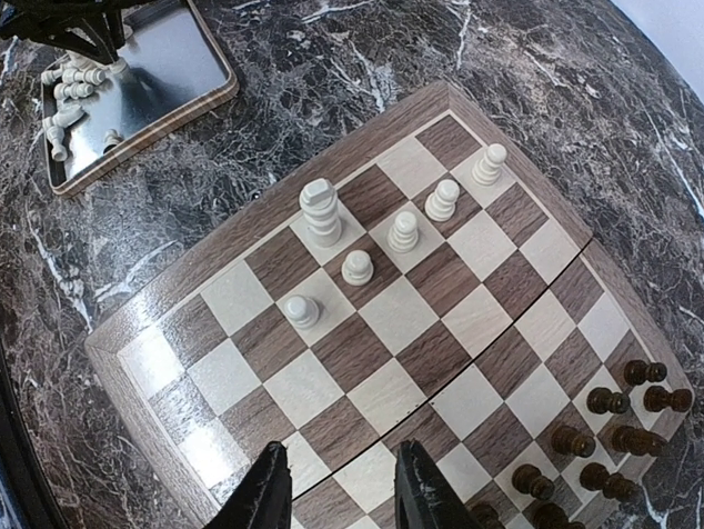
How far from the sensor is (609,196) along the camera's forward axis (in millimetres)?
239

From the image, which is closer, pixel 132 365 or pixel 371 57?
pixel 132 365

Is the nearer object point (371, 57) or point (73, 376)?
point (73, 376)

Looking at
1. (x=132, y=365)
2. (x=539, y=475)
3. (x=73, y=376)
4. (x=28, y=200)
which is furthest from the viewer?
(x=28, y=200)

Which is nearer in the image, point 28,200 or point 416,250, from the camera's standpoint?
point 416,250

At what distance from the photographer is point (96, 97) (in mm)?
261

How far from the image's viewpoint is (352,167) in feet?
0.701

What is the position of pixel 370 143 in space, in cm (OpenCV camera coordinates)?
(1.1, -7.1, 21.8)

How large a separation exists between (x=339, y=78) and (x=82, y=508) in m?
0.365

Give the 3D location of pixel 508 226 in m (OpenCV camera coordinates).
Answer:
(0.089, -0.022, 0.204)

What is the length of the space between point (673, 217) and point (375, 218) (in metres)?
0.255

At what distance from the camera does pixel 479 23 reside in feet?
0.917

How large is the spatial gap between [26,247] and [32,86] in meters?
0.196

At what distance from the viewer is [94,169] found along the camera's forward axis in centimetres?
23.3

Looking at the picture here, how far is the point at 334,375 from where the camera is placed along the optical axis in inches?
7.27

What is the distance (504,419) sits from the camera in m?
0.178

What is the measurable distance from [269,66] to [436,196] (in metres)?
0.177

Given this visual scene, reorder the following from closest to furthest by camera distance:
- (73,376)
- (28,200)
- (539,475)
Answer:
(539,475) → (73,376) → (28,200)

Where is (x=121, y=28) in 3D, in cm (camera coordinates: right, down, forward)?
(-18.9, -19.6, 23.3)

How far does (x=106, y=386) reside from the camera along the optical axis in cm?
18.1

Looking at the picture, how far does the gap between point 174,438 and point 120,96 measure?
27.0 centimetres

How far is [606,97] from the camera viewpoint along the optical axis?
26.3 cm

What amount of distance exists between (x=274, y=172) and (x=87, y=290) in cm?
15.6
